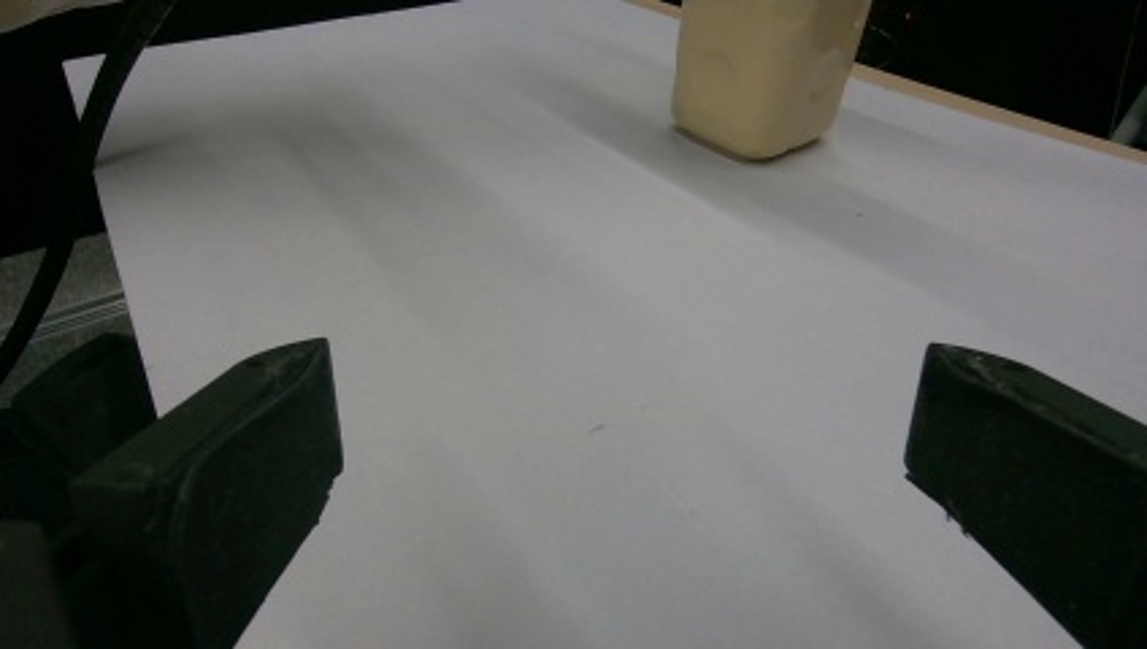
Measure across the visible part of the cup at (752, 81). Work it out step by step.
Real span ≈ 9.6 cm
Edges: (674, 81), (845, 81)
Span in the image = 845 - 674 = 171 px
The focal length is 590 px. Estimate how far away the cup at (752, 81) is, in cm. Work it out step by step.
Depth = focal length · real span / span in the image = 590 · 9.6 / 171 = 33.1 cm
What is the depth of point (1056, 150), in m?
0.36
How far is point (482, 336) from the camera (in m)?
0.23
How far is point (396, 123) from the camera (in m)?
0.39
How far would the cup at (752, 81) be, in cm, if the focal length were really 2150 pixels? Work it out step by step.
Depth = focal length · real span / span in the image = 2150 · 9.6 / 171 = 120.7 cm
